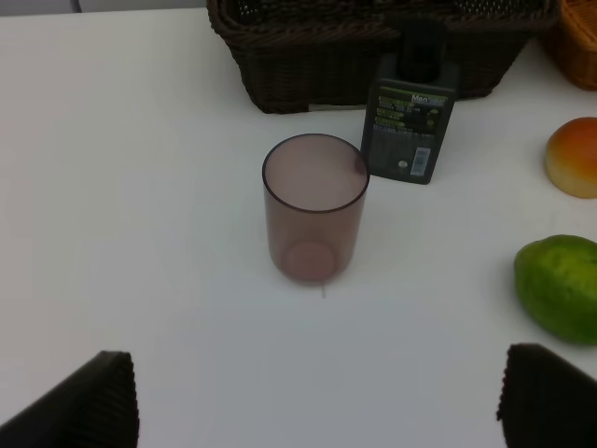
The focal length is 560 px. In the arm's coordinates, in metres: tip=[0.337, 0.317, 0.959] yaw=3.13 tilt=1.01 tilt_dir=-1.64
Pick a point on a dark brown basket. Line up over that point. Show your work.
Dark brown basket: at (303, 53)
Where the gripper would land: below the picture
Offset right in the picture ≈ 0.017 m
Offset up in the picture ≈ 0.334 m
Picture right, in the arm's axes = (cos(yaw), sin(yaw)) = (cos(3.13), sin(3.13)) = (-1.000, 0.012)
Picture up, in the arm's axes = (-sin(yaw), cos(yaw)) = (-0.012, -1.000)
Move = offset right · picture right + offset up · picture up = 0.017 · (-1.000, 0.012) + 0.334 · (-0.012, -1.000) = (-0.021, -0.334) m
New position = tip + move = (0.337, 0.317) + (-0.021, -0.334) = (0.316, -0.017) m
Distance to move = √((-0.021)² + (-0.334)²) = 0.335 m
Lined up to begin with (within 0.02 m)? 0.335 ≥ 0.02, so no
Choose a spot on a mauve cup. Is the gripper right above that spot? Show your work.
Mauve cup: at (315, 175)
Where the gripper would land: below the picture
Offset right in the picture ≈ 0.025 m
Offset up in the picture ≈ 0.204 m
Picture right, in the arm's axes = (cos(yaw), sin(yaw)) = (cos(3.13), sin(3.13)) = (-1.000, 0.012)
Picture up, in the arm's axes = (-sin(yaw), cos(yaw)) = (-0.012, -1.000)
Move = offset right · picture right + offset up · picture up = 0.025 · (-1.000, 0.012) + 0.204 · (-0.012, -1.000) = (-0.027, -0.204) m
New position = tip + move = (0.337, 0.317) + (-0.027, -0.204) = (0.310, 0.113) m
Distance to move = √((-0.027)² + (-0.204)²) = 0.206 m
Lined up (within 0.02 m)? 0.206 ≥ 0.02, so no
